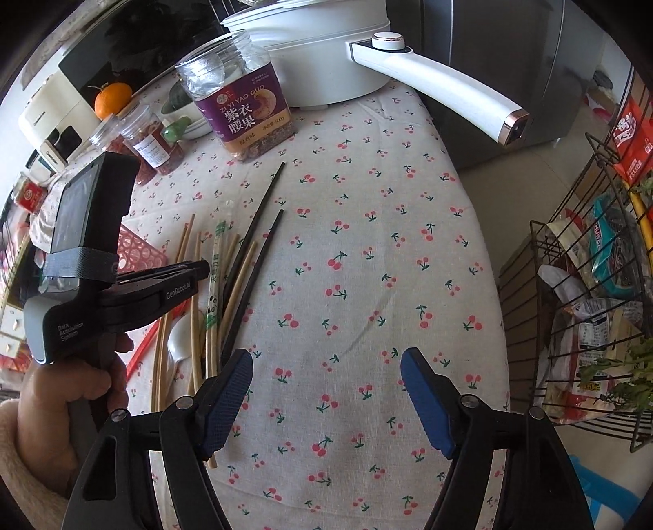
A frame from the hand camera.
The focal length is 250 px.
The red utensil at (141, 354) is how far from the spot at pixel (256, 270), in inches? Somewhere around 6.8 in.
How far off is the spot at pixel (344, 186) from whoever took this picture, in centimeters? About 24.0 cm.
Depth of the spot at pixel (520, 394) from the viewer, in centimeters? 25.0 cm.
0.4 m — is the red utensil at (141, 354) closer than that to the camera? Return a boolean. True
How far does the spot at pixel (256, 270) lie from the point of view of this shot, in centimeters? About 22.3 cm.
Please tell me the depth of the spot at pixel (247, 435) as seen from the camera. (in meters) Somewhere near 0.176 m.
